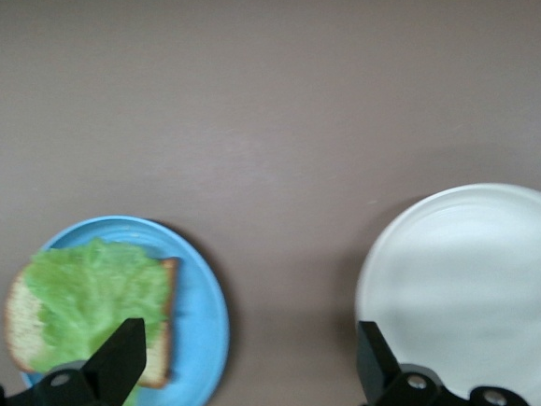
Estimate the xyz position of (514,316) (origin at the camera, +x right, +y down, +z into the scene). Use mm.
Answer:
(200, 93, 290)

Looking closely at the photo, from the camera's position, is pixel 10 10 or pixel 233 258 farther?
pixel 10 10

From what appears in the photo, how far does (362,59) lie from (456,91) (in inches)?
3.41

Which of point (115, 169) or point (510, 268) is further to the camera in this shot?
point (115, 169)

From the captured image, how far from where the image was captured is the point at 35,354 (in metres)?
0.309

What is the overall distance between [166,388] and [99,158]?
226 mm

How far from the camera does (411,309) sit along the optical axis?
301 mm

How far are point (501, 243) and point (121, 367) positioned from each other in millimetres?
294

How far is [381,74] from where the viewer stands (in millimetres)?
317

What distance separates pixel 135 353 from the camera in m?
0.142

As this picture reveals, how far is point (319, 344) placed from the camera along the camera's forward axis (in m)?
0.320

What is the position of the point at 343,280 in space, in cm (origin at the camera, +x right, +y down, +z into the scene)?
(6.4, 6.8, 31.8)

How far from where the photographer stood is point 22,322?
309 mm

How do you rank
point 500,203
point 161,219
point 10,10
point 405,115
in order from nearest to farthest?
point 500,203 → point 405,115 → point 161,219 → point 10,10

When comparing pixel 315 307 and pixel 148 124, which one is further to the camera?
pixel 148 124

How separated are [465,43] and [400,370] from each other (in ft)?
0.988

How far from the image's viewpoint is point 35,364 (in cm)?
31.1

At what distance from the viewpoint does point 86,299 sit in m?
0.290

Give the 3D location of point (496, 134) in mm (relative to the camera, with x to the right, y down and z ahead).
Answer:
(193, -58, 302)

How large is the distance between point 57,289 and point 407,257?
0.927 feet

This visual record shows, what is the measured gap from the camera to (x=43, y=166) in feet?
1.184

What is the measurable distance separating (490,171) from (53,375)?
32.7 cm

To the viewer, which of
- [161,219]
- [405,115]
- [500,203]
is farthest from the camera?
[161,219]
